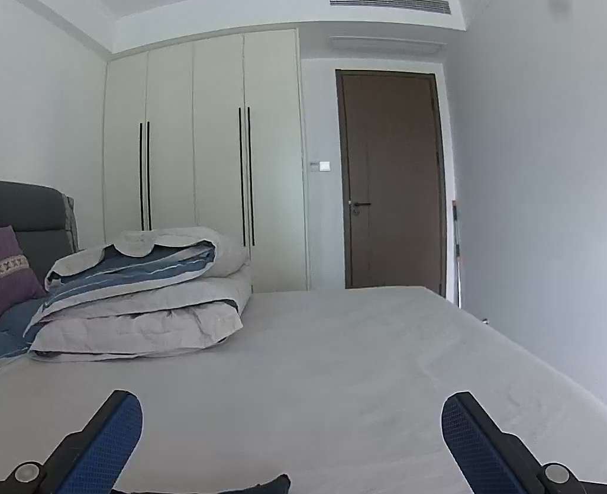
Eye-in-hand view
Which is closer to the camera if you compare the surface at (329, 487) and the surface at (452, 272)?
Answer:
the surface at (329, 487)
Which is the far one, the surface at (385, 107) or the surface at (124, 313)?
Answer:
the surface at (385, 107)
Estimate, in the real 3D scene, the distance from the surface at (194, 323) to the surface at (145, 403).
Answer:
34.0 cm
How big is the depth gap between the surface at (78, 116) and the surface at (194, 323)?
Answer:
133.3 cm
Camera-to-surface at (145, 403) range?
Answer:
70.9 cm
Not the pixel distance, the real one: how far is the surface at (452, 272) from the surface at (385, 107)?
Answer:
156.6 cm
Checking: how far is the surface at (124, 313) from the surface at (78, 116)?
Answer:
220.7 cm
